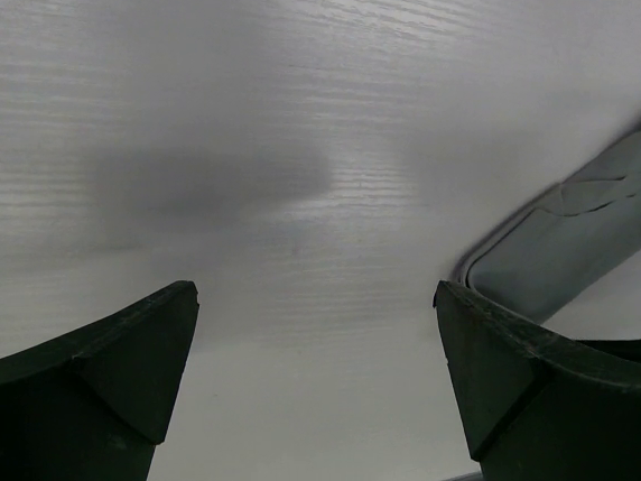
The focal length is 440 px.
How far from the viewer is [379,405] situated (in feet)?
0.834

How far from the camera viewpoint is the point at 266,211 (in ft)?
0.587

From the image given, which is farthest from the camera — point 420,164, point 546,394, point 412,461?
point 412,461

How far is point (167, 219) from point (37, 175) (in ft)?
0.144

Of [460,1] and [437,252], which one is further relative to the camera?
[437,252]

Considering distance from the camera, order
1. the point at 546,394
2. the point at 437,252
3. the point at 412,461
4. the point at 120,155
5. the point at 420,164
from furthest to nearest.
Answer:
the point at 412,461, the point at 437,252, the point at 420,164, the point at 120,155, the point at 546,394

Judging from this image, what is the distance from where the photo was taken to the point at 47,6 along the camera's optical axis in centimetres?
12.9

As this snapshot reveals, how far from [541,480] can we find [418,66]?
0.483ft

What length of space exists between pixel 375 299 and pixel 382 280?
1.1cm

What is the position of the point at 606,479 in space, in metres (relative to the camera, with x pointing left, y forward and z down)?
(-0.041, 0.061, 0.034)

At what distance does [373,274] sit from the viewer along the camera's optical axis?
8.30 inches

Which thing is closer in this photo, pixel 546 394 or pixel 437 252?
pixel 546 394

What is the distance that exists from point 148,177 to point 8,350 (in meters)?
0.088

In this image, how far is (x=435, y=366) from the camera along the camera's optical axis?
25.5 cm

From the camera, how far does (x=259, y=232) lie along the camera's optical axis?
0.182 m

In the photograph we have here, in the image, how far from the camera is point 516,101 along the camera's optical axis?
0.634 ft

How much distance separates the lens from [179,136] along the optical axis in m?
0.156

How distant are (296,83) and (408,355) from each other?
0.522ft

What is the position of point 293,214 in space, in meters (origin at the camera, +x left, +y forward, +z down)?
(0.011, 0.184, -0.011)

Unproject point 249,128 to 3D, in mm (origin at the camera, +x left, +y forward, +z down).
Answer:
(26, 162, -41)

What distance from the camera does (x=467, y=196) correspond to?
0.209m

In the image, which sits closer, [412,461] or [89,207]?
[89,207]
